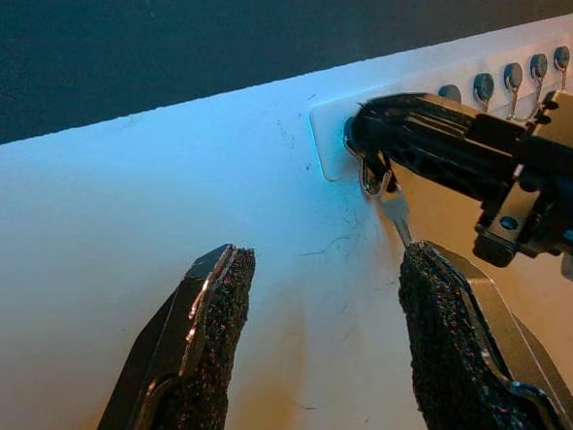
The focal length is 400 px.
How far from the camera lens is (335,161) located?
7.70 inches

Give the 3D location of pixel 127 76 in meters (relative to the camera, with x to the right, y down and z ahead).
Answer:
(-0.061, -0.053, 0.150)

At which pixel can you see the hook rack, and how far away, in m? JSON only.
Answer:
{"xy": [330, 141], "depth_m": 0.193}

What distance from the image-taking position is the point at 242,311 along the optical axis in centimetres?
10.1

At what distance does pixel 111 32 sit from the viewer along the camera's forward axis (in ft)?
0.485

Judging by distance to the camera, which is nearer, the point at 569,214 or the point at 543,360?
the point at 543,360

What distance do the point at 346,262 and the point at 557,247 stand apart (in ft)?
0.298

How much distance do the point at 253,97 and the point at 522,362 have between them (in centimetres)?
14.0

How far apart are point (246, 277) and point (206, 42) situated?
11.1 centimetres

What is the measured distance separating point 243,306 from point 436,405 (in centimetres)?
4.9

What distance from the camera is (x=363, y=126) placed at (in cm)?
18.1

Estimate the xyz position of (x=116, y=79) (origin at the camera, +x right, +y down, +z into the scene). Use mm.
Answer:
(-65, -52, 148)

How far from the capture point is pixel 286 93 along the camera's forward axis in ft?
0.590

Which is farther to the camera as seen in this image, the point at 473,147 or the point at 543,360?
the point at 473,147

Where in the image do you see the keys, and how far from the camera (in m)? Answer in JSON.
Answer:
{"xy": [386, 195], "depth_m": 0.210}

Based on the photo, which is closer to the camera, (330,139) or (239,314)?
(239,314)

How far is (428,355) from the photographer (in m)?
0.084

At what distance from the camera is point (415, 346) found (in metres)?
0.093

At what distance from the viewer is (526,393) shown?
63 mm
